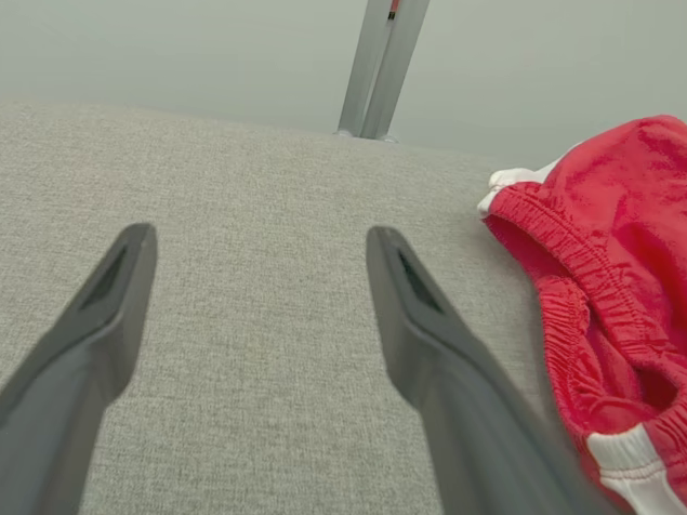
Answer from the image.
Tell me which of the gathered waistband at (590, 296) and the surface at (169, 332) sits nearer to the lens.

surface at (169, 332)

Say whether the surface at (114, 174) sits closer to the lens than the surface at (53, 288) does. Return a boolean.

False

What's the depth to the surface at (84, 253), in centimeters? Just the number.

25.4

